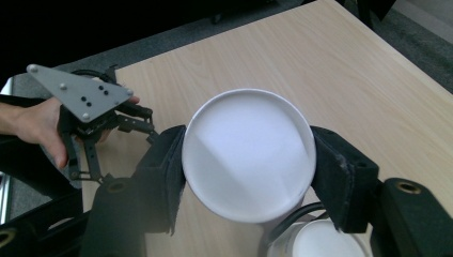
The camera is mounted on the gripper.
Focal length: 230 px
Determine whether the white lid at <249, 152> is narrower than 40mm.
No.
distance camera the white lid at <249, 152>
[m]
0.089m.
